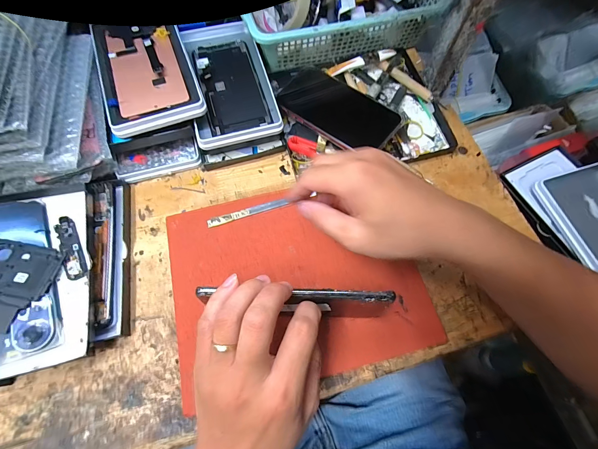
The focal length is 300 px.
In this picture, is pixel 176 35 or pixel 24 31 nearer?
pixel 24 31

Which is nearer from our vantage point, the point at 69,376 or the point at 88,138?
the point at 69,376

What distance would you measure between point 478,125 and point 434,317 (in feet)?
1.183

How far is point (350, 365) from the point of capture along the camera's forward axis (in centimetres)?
28.4

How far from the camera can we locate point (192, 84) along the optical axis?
322mm

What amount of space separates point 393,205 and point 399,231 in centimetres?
1.9

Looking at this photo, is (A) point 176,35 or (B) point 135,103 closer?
(B) point 135,103

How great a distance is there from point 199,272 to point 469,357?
781 mm

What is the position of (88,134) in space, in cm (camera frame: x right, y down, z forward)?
(-22.4, -9.6, 32.1)

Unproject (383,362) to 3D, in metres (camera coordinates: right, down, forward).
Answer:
(0.081, 0.131, 0.286)

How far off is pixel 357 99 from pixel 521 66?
1.286ft

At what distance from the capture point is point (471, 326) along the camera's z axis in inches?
11.71

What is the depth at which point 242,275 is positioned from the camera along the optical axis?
0.311m

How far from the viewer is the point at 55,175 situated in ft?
0.995

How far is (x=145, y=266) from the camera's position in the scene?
1.055 ft

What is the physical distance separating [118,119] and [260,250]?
0.638 ft

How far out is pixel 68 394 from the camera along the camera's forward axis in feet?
0.901

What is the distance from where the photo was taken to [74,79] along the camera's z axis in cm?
32.3

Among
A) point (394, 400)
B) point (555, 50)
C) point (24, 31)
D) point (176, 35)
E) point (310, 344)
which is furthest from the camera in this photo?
point (555, 50)

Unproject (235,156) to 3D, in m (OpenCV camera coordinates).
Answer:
(-0.078, -0.083, 0.370)

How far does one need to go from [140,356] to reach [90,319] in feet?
0.188

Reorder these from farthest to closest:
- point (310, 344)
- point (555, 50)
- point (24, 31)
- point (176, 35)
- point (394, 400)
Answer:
point (555, 50)
point (394, 400)
point (176, 35)
point (24, 31)
point (310, 344)

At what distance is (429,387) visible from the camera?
416 mm
